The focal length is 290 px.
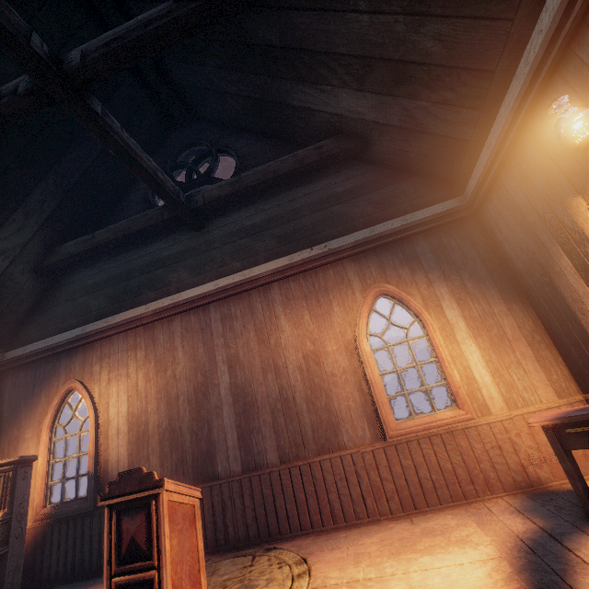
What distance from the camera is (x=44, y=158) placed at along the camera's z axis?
569cm

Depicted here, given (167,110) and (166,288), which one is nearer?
(166,288)

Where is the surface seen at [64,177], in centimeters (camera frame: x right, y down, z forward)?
(-475, -242, 609)

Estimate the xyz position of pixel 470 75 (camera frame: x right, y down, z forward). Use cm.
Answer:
(211, -263, 353)

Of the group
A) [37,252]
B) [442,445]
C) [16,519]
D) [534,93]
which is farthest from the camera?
[37,252]

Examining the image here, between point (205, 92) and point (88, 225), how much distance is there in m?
4.02

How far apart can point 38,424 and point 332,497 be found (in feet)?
18.6

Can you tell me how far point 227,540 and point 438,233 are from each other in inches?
222

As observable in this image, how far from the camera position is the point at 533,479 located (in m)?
3.56

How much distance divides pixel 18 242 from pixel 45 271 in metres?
0.77

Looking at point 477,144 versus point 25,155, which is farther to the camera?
point 25,155

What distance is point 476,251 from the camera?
466 cm

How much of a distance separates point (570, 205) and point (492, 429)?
2.79m

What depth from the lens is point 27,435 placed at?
5613mm

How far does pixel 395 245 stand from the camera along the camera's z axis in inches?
198

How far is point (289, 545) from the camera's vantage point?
12.3ft

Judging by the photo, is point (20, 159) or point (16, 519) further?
point (20, 159)

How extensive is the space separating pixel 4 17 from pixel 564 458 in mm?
6875

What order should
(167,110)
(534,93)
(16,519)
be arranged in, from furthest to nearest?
1. (167,110)
2. (16,519)
3. (534,93)

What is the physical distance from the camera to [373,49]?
3834 millimetres

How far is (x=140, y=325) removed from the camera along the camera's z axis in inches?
225

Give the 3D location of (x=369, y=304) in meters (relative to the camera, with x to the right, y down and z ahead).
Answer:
(1.21, 0.16, 4.74)

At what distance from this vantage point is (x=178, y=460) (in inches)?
187
